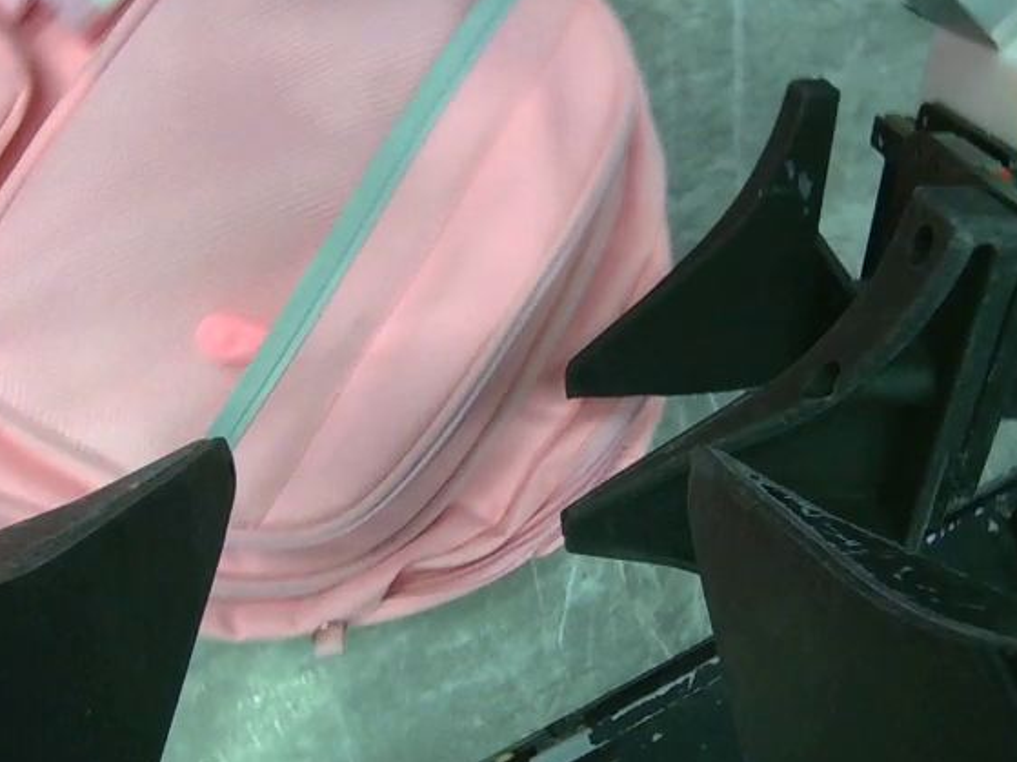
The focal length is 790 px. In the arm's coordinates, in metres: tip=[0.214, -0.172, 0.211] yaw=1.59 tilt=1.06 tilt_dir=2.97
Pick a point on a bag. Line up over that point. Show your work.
Bag: at (168, 180)
Where the gripper would land: (371, 466)
Error right in the picture ≈ -0.063 m
Error up in the picture ≈ 0.083 m
Picture right, in the arm's axes = (cos(yaw), sin(yaw)) = (cos(1.59), sin(1.59)) = (-0.019, 1.000)
Picture up, in the arm's axes = (-sin(yaw), cos(yaw)) = (-1.000, -0.019)
Move = error right * picture right + error up * picture up = -0.063 * (-0.019, 1.000) + 0.083 * (-1.000, -0.019) = (-0.082, -0.065) m
New position = tip + move = (0.214, -0.172) + (-0.082, -0.065) = (0.132, -0.237) m
Length of the move = sqrt((-0.082)^2 + (-0.065)^2) = 0.105 m
Lined up to begin with (within 0.02 m)? 0.105 >= 0.02, so no
